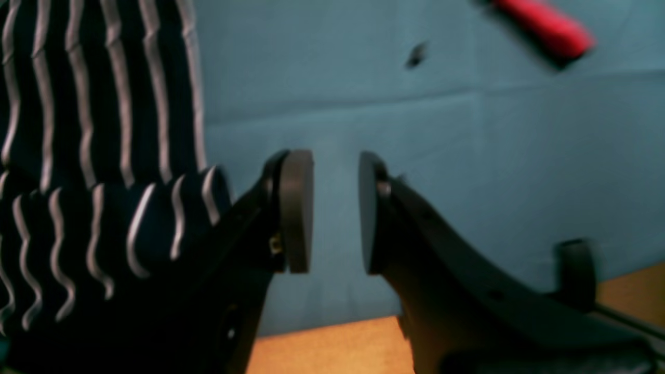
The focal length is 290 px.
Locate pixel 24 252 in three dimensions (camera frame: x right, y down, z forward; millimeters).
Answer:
(-214, 45, 193)

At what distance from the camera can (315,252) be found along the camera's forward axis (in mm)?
218

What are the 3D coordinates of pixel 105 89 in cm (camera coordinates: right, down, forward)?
(-16.2, -6.9, 20.0)

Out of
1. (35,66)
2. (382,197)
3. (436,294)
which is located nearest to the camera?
(436,294)

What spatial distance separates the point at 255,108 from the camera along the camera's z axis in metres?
0.214

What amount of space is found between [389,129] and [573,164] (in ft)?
0.530

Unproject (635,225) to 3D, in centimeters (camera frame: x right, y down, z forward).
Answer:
(26.4, 3.3, 24.4)

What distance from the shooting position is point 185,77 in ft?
0.685

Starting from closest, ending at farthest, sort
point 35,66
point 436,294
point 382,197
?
point 436,294 < point 382,197 < point 35,66

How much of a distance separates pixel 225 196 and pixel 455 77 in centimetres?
20.2

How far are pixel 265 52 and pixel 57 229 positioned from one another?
19.2 centimetres

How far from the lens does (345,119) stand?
0.724 feet

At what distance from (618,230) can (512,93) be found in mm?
152

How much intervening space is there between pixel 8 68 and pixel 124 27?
8.2cm

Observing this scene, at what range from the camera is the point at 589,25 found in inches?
9.25

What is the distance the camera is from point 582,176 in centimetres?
23.9

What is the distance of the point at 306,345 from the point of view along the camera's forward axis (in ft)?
0.705

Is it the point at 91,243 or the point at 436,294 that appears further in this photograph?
the point at 91,243

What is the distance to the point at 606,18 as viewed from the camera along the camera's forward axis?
236 millimetres

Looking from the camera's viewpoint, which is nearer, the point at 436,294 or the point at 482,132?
the point at 436,294

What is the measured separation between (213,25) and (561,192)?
1.013ft

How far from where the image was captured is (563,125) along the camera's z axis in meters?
0.237

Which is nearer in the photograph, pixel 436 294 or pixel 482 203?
pixel 436 294
